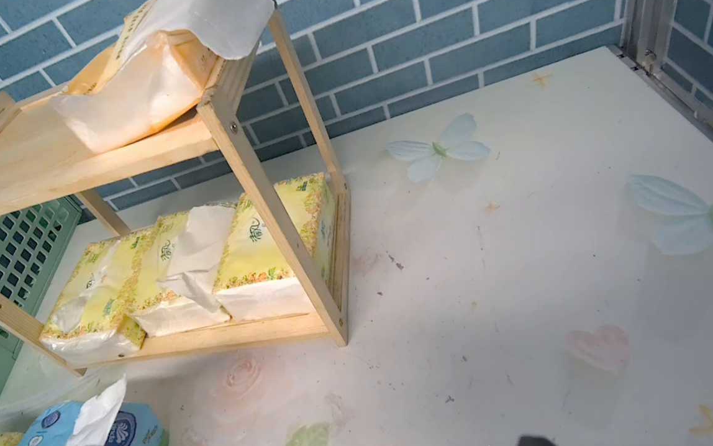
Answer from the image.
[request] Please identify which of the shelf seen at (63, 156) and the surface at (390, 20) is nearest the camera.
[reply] the shelf seen at (63, 156)
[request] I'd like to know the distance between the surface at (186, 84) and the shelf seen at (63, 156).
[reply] 0.127 m
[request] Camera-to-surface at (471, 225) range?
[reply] 0.422 m
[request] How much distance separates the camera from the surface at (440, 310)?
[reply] 0.371 m
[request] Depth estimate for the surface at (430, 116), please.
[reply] 0.548 m
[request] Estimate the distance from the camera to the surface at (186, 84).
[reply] 0.218 m
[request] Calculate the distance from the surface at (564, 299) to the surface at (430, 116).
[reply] 0.276 m
